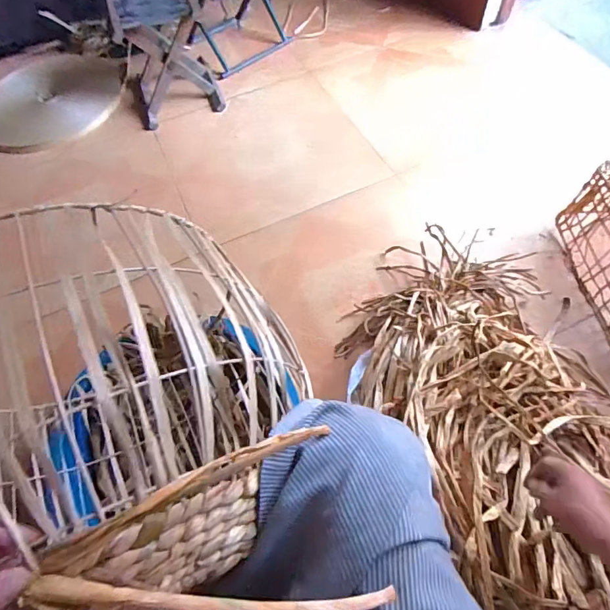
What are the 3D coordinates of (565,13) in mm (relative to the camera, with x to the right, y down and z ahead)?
(968, -1085, 1542)

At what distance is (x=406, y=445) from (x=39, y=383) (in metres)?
0.34

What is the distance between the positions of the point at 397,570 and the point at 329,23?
5.858ft

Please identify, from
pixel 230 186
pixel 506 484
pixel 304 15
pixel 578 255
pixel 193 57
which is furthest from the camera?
pixel 304 15

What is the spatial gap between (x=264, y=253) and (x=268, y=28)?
101.8 cm

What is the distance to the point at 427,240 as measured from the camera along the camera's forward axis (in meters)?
1.08

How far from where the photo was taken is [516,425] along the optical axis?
0.73m

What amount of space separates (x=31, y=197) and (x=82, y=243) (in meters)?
0.85

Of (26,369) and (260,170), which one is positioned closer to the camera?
(26,369)

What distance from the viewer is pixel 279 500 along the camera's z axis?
412 mm

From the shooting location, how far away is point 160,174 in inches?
48.70

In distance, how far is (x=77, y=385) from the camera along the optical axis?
340mm

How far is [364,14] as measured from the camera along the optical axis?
1594 mm

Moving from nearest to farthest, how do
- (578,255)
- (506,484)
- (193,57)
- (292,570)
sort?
(292,570) → (506,484) → (578,255) → (193,57)

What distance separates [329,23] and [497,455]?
1599mm

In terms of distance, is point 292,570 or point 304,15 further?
point 304,15

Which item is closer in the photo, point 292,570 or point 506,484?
point 292,570

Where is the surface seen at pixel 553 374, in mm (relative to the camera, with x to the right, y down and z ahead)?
(447, 124, 778)

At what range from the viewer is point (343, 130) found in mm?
1415

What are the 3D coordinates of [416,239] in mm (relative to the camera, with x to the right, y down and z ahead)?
(288, -171, 1093)

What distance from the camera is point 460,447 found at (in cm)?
70.6

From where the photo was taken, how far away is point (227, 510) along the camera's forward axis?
1.289ft

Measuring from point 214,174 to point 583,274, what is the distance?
40.35 inches
